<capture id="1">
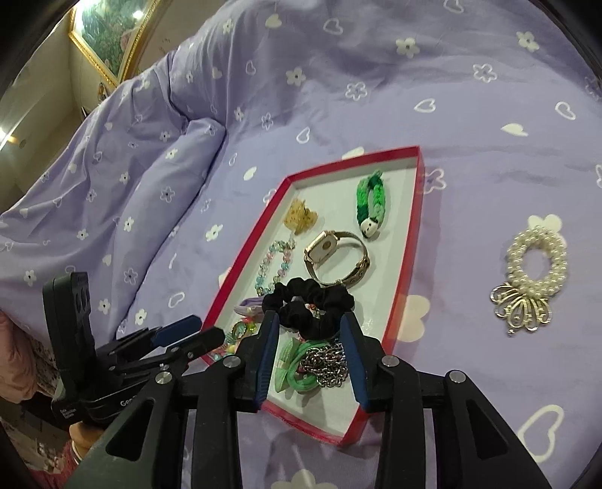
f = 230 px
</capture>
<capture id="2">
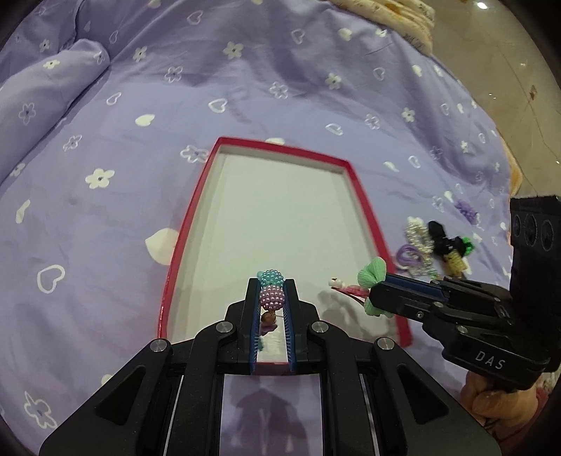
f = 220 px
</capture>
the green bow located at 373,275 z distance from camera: 0.144 meters
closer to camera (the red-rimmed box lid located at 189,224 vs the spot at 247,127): the red-rimmed box lid located at 189,224
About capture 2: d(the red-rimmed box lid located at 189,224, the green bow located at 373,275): 0.173 meters
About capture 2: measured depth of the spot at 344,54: 0.377 meters
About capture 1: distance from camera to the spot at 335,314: 0.172 meters
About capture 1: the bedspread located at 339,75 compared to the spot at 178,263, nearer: the bedspread located at 339,75
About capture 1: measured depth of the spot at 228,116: 0.584 meters
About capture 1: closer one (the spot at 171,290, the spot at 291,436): the spot at 291,436
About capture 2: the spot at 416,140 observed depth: 0.480 meters
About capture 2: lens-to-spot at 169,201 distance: 0.226 meters
